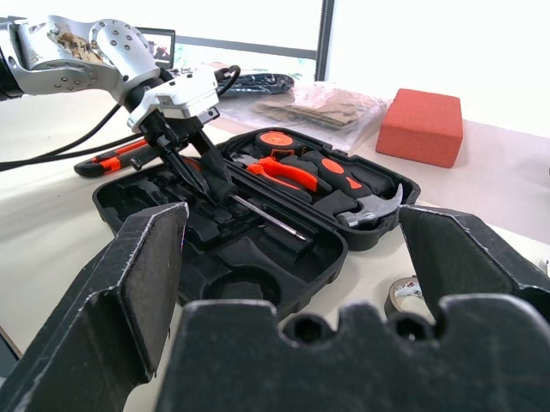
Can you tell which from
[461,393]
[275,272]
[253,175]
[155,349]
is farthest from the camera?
[253,175]

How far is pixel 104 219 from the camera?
313mm

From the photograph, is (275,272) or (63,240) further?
(63,240)

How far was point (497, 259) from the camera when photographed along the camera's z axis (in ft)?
0.203

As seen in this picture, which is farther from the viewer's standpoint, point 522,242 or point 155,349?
point 522,242

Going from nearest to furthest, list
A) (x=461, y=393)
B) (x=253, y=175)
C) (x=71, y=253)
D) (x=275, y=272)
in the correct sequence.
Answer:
1. (x=461, y=393)
2. (x=275, y=272)
3. (x=71, y=253)
4. (x=253, y=175)

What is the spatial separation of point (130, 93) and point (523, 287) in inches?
13.36

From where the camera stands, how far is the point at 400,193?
362 mm

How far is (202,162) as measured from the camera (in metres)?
0.365

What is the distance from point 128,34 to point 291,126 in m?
0.325

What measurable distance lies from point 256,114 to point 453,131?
0.331m

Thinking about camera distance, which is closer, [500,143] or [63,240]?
[63,240]

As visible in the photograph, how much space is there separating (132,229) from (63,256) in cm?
28.4

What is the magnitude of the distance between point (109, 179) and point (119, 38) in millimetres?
179

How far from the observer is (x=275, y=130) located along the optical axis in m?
0.496

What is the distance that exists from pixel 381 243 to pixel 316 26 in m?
0.889

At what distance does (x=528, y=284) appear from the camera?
5.7cm

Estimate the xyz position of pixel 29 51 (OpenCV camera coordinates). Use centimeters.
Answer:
(-20.2, -12.7, 28.1)

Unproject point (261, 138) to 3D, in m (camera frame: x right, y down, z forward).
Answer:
(-0.014, -0.089, 0.464)

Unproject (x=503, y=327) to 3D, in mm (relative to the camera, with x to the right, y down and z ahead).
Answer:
(32, 17, 46)

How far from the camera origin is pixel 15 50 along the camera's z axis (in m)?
0.278

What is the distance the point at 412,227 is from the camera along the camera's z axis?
0.307 feet

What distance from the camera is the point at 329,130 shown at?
580 millimetres
